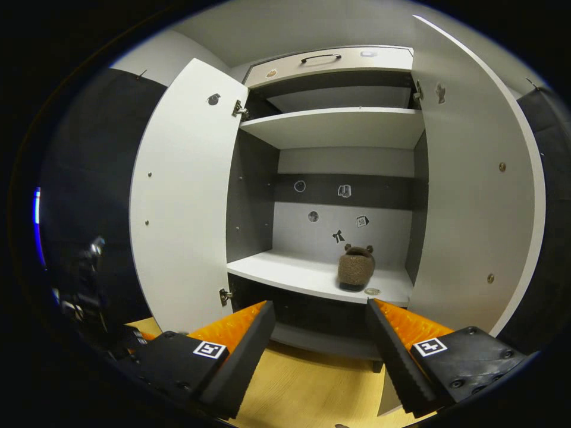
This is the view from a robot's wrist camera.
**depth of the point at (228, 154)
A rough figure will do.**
19 inches.

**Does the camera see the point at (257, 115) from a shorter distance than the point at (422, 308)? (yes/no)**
No.

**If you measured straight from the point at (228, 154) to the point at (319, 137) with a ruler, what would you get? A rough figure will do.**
11 inches.

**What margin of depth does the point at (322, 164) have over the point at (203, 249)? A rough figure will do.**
9 inches.

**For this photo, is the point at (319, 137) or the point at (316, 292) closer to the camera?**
The point at (316, 292).

